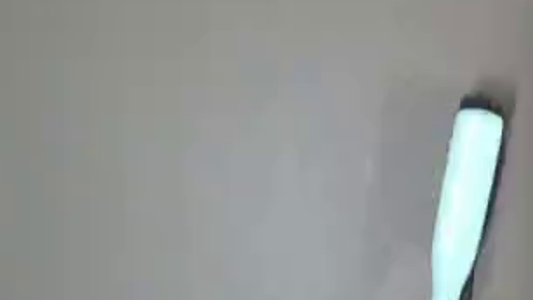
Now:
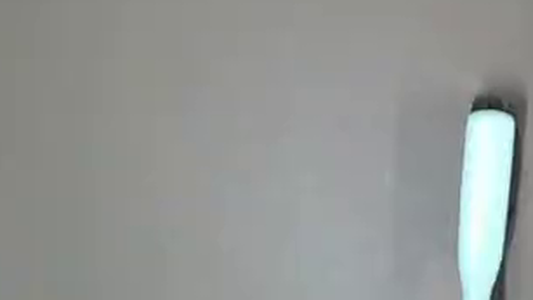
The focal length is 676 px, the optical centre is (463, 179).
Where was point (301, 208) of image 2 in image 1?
[276, 189]
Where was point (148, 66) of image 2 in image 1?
[132, 28]
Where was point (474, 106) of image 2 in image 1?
[463, 104]
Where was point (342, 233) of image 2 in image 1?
[316, 218]
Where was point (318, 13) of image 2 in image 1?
out of view
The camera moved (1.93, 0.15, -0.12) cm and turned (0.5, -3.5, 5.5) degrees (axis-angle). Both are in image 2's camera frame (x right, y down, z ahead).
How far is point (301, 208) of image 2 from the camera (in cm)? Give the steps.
In image 1: (276, 189)
Lens distortion: small
With the camera's turn undone = (276, 189) rotated by (-0.5, 3.5, -5.5) degrees = (322, 210)
Disparity in x = 322 - 301 = 21 px
Pixels from centre = 322 - 463 = -141 px
Depth = (focal length * move right - pixels from centre * move ahead) / disparity = (676 * 1.93 - (-141) * (-0.12)) / 21 = (1304.68 - 16.92) / 21 = 1287.76 / 21 = 61.3 cm
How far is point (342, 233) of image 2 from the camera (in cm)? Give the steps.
In image 1: (316, 218)
Lens distortion: small
With the camera's turn undone = (316, 218) rotated by (-0.5, 3.5, -5.5) degrees = (363, 235)
Disparity in x = 363 - 342 = 21 px
Pixels from centre = 363 - 463 = -100 px
Depth = (focal length * move right - pixels from centre * move ahead) / disparity = (676 * 1.93 - (-100) * (-0.12)) / 21 = (1304.68 - 12) / 21 = 1292.68 / 21 = 61.6 cm
